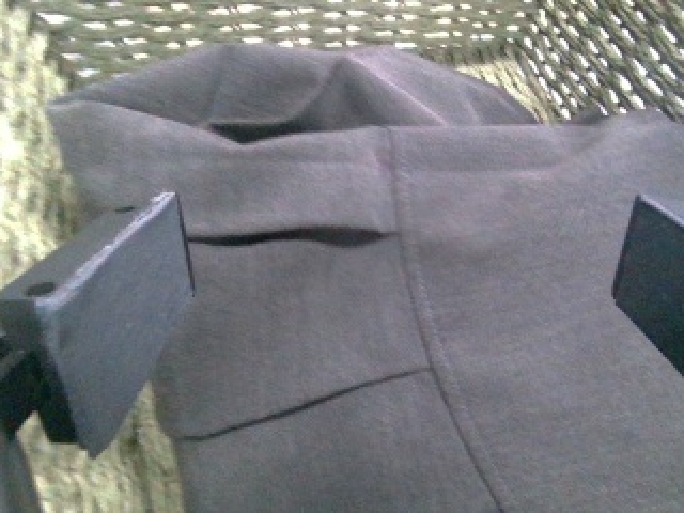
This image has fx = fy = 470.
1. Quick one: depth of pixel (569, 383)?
About 0.154 m
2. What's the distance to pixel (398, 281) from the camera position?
About 0.163 m
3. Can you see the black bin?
Nope
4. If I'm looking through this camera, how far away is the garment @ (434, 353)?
About 0.159 m
